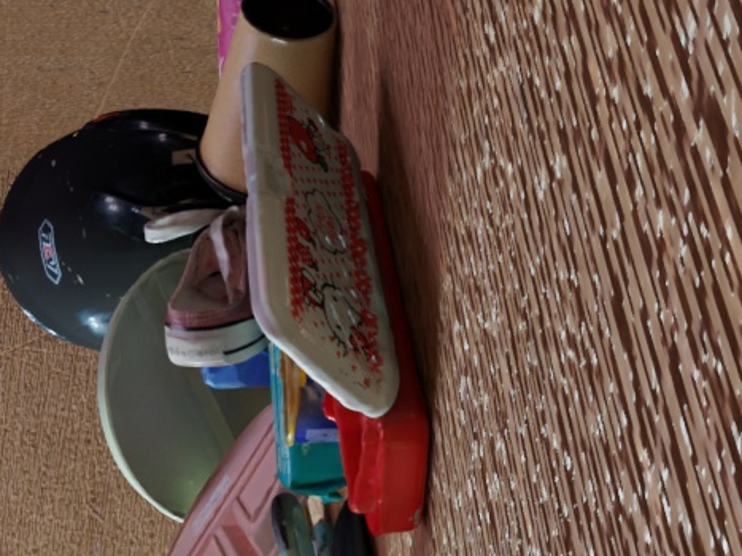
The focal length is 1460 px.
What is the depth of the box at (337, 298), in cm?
67.2
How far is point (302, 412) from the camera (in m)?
0.89
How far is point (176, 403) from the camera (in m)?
1.19
